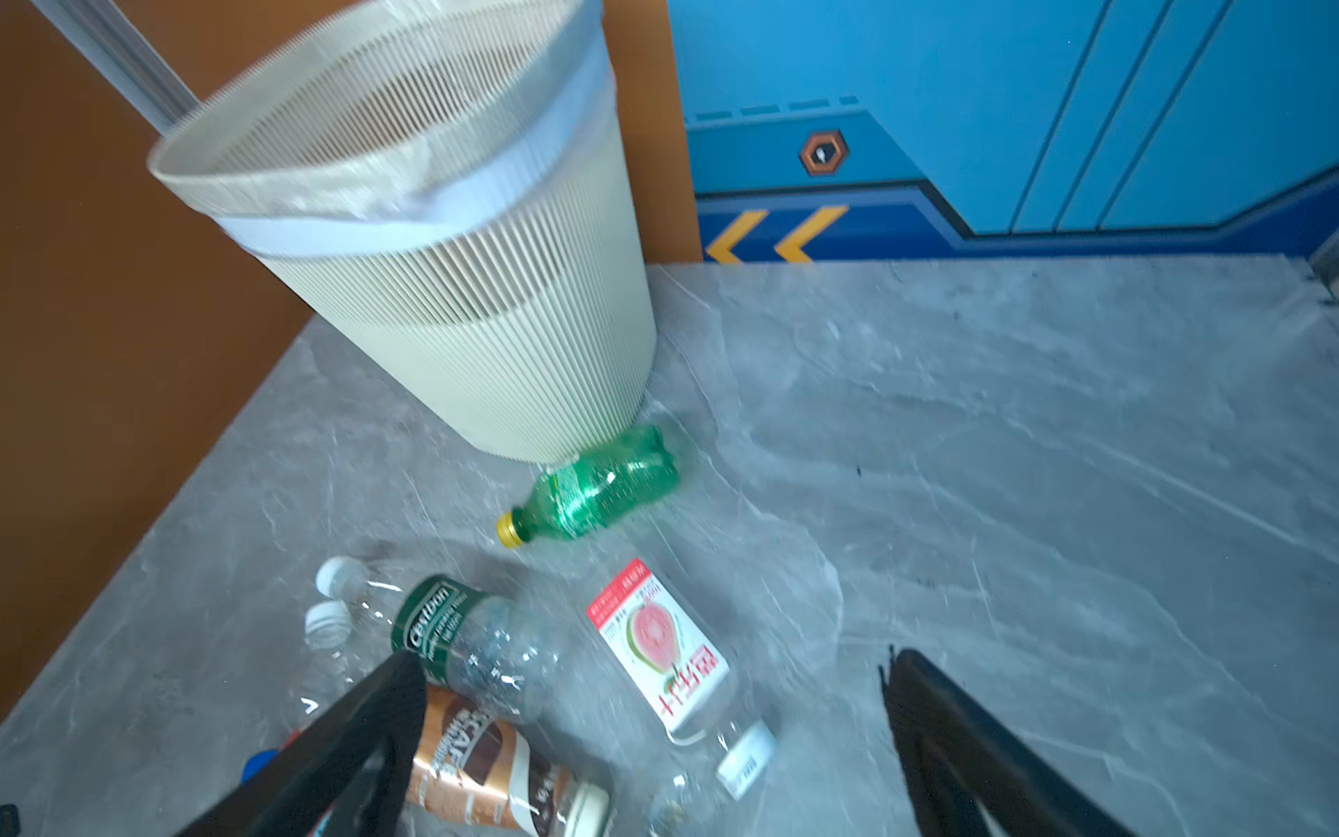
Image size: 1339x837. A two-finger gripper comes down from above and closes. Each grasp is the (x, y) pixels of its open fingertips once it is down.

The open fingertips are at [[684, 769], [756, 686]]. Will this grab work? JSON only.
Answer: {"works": false, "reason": "slips"}

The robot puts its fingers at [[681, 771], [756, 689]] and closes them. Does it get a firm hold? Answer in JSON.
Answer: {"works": false, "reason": "slips"}

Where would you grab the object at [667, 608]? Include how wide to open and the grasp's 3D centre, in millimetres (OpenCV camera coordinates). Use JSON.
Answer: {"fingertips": [[626, 692], [701, 610]], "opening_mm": 73, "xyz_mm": [8, 163, 335]}

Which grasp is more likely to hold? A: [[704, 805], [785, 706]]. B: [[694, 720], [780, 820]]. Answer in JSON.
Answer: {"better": "A", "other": "blocked"}

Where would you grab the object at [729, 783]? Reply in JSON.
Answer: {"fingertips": [[707, 803], [786, 711]]}

